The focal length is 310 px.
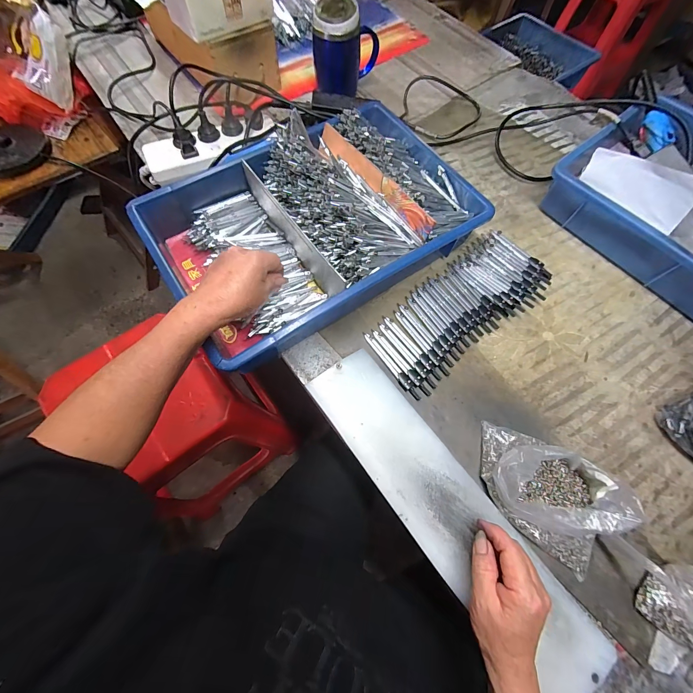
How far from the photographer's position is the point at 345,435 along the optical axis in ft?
1.22

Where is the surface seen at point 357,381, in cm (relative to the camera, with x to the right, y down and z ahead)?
(1.4, 4.5, 40.2)

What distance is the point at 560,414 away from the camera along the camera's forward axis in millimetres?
397

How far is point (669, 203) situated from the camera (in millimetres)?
403

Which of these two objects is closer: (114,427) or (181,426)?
(114,427)

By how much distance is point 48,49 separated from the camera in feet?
1.94

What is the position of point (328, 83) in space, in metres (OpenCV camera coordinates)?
(-0.033, -0.486, 0.569)

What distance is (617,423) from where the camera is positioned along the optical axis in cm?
39.4

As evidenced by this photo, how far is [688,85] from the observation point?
1403mm

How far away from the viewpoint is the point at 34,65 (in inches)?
23.65

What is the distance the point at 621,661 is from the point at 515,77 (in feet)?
3.05

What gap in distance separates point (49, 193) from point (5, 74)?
2.326ft

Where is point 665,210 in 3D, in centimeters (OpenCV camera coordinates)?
(42.2, -18.0, 40.8)

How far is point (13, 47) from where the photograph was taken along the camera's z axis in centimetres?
60.7

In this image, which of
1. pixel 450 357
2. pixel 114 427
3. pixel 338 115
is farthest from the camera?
pixel 338 115

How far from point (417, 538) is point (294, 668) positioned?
179 millimetres

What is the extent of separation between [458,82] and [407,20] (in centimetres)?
22.3

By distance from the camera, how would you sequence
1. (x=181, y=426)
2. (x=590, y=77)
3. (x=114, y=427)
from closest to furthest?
(x=114, y=427) → (x=181, y=426) → (x=590, y=77)

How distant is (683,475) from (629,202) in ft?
1.19

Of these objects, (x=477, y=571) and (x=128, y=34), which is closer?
(x=477, y=571)

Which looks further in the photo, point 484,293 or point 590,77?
point 590,77

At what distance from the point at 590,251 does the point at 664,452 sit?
0.31 metres

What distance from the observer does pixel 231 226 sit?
0.45 meters
